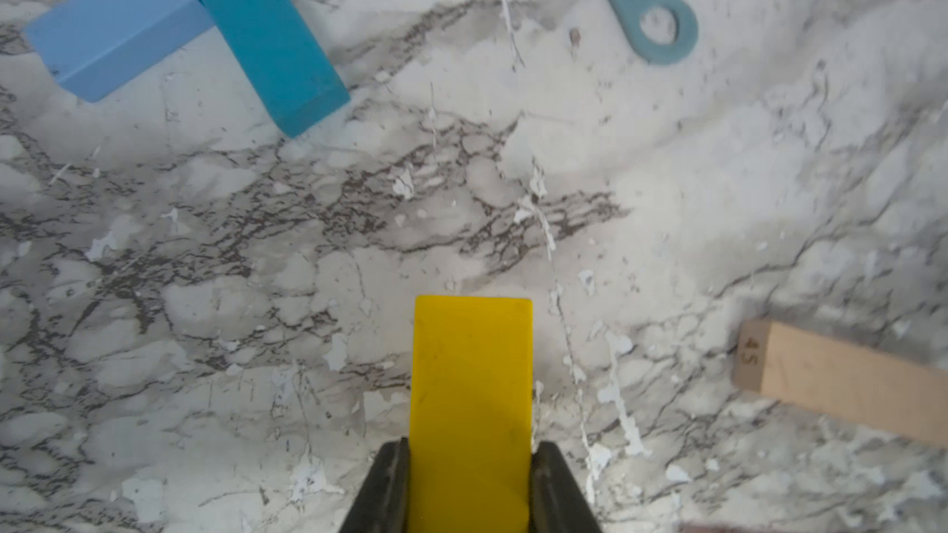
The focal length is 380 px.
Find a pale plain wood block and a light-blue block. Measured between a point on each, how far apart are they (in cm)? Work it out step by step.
Pale plain wood block: at (854, 385), depth: about 13.3 cm
Light-blue block: at (110, 28), depth: about 14.4 cm
Gap across the image: about 30.0 cm
Depth gap = 14.4 - 13.3 = 1.1 cm
Distance = sqrt(gap across the image^2 + depth gap^2) = sqrt(30.0^2 + 1.1^2) = 30.0 cm
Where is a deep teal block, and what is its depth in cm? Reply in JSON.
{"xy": [256, 19], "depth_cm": 14.6}
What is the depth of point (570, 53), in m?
0.164
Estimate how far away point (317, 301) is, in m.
0.147
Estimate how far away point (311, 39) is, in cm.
14.6
